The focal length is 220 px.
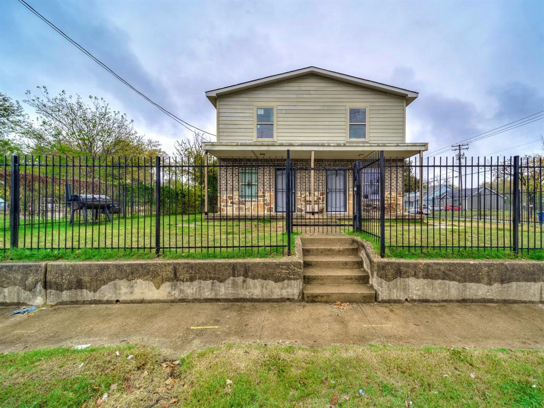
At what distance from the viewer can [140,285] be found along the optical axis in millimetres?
3898

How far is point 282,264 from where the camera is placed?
12.9 ft

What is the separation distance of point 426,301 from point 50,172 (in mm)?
14032

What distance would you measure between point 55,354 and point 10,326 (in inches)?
58.2

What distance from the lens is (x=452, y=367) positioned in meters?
2.24

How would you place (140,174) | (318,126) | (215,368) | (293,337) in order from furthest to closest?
(140,174)
(318,126)
(293,337)
(215,368)

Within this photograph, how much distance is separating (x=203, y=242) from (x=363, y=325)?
3.70 m

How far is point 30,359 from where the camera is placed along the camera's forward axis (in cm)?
239

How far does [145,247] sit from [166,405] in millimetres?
3047

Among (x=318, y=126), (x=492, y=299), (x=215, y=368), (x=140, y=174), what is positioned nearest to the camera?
(x=215, y=368)

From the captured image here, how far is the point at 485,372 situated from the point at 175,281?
4.14m

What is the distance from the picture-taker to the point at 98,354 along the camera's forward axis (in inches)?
97.3

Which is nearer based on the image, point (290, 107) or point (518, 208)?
point (518, 208)

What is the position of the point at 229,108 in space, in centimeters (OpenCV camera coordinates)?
(-210, -473, 1109)

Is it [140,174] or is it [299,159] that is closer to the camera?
[299,159]

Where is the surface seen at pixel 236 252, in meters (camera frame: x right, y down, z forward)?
(-0.68, 0.94, 4.32)

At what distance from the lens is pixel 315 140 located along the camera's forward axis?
11.2 metres

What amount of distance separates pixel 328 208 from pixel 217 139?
21.3ft

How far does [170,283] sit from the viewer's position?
3.92m

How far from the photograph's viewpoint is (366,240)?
16.0 ft

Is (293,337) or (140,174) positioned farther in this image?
(140,174)

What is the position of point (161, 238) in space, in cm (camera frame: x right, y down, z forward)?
(-267, 83, 543)

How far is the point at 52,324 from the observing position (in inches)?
128
